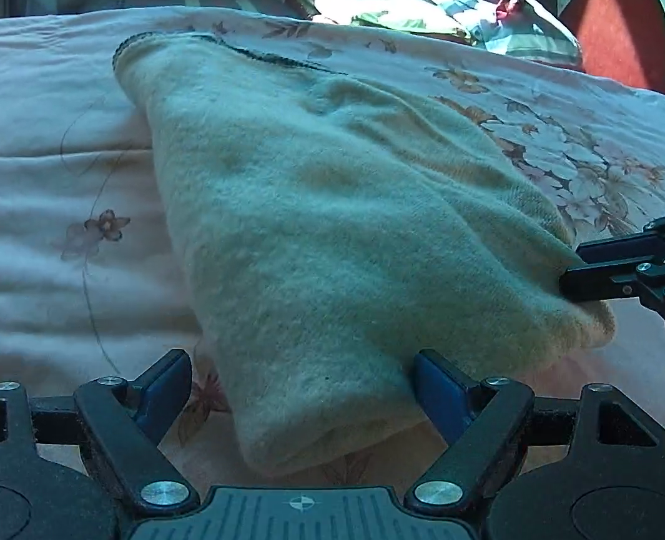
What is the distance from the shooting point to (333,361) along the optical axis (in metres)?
0.14

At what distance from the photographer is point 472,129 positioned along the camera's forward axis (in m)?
0.29

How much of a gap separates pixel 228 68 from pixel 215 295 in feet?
0.56

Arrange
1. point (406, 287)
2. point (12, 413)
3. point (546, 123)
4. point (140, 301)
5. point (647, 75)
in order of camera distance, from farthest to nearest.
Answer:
point (647, 75)
point (546, 123)
point (140, 301)
point (406, 287)
point (12, 413)

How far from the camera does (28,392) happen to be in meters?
0.15

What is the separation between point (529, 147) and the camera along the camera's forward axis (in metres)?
0.41

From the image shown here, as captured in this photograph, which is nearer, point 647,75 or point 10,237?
point 10,237

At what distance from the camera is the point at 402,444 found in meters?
0.17

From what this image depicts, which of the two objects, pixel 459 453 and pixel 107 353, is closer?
pixel 459 453

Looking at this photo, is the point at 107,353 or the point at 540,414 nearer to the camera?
the point at 540,414

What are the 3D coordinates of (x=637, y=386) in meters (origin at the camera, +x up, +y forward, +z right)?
(-0.067, 0.217, 0.173)

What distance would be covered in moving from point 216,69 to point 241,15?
11.18 inches

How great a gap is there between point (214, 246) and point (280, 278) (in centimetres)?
2.8

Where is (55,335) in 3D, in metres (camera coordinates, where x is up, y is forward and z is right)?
(-0.029, 0.170, -0.115)

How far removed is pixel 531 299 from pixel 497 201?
66 millimetres

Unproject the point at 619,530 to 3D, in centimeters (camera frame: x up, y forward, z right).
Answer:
(-3.8, 5.0, 4.2)

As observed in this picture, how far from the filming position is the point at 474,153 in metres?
0.27

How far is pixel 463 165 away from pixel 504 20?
1525mm

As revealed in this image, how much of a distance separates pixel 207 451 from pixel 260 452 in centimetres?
3.3

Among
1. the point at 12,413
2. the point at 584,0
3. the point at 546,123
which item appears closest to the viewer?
the point at 12,413

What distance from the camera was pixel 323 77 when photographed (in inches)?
11.68

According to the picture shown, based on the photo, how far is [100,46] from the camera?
381 mm

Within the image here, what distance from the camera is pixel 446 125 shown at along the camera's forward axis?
287mm
